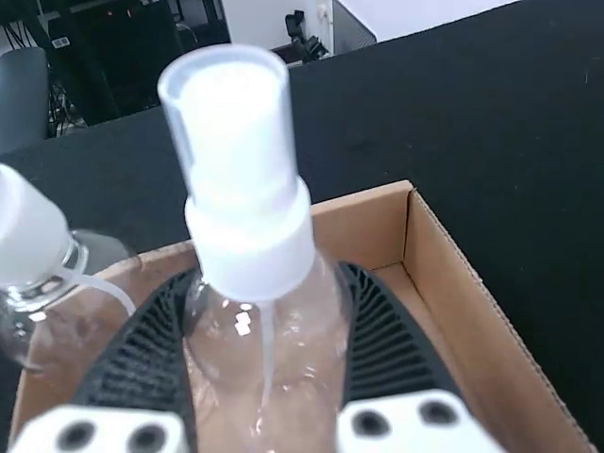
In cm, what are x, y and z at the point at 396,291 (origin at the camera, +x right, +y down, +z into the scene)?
(4.5, 3.1, 19.4)

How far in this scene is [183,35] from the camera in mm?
1257

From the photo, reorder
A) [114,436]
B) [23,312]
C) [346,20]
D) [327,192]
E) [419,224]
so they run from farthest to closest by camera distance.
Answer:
[346,20]
[327,192]
[419,224]
[23,312]
[114,436]

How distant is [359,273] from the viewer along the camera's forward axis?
12.2 centimetres

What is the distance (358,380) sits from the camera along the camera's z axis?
89mm

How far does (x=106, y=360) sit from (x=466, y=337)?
4.84 inches

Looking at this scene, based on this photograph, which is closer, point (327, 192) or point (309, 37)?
point (327, 192)

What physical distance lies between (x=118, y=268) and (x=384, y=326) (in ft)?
0.246

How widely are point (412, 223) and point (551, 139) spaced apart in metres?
0.124

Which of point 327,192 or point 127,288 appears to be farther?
point 327,192

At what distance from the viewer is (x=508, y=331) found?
0.130m

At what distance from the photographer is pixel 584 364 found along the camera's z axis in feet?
0.540

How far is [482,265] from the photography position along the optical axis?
0.198 meters

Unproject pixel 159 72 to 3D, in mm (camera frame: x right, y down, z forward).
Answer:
(-379, -417, 1195)

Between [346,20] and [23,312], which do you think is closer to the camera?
[23,312]

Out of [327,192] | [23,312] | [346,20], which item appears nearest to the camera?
[23,312]

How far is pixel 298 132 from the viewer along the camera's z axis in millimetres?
276

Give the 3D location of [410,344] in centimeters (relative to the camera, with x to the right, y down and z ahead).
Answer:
(2.6, 2.8, 9.7)

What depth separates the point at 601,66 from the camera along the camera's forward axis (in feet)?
0.900

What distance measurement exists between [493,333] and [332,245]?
0.231ft

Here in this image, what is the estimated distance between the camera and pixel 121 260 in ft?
0.406

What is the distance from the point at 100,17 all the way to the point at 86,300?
1129mm

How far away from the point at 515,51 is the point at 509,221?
154 millimetres
